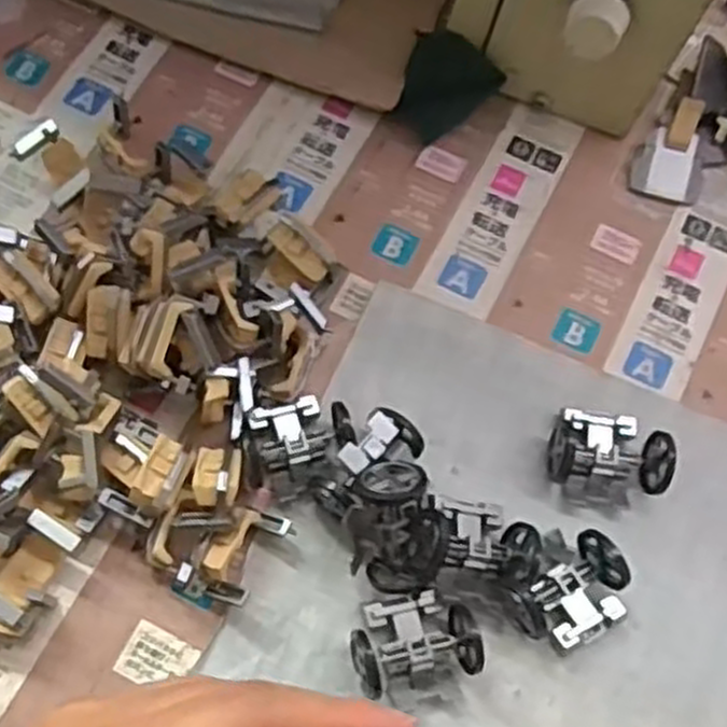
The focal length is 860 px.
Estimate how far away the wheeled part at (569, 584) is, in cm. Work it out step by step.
Opposite edges: (560, 534), (560, 654)
Real span ≈ 5.0 cm
Span in pixels = 654 - 534 = 120 px
Distance = focal length * real span / span in pixels = 860 * 5.0 / 120 = 35.8 cm
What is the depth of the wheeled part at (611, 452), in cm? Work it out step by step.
Opposite edges: (546, 445), (677, 464)
Real span ≈ 5.7 cm
Span in pixels = sqrt((677 - 546)^2 + (464 - 445)^2) = 132 px
Distance = focal length * real span / span in pixels = 860 * 5.7 / 132 = 37.1 cm
